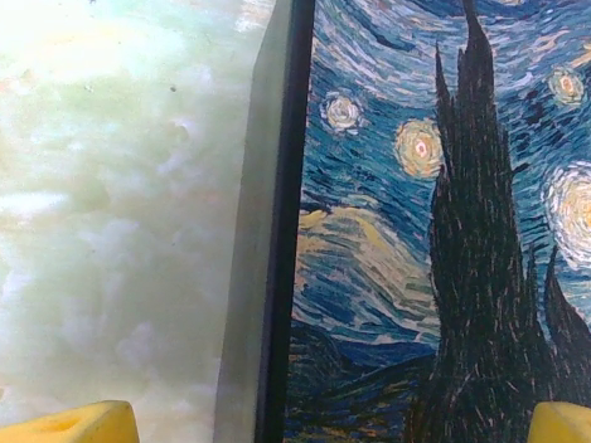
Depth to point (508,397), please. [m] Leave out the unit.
0.11
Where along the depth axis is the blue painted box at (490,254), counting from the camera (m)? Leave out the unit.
0.12
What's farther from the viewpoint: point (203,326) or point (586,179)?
point (203,326)
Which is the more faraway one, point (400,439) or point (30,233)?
point (30,233)
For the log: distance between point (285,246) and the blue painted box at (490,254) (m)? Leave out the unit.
0.05
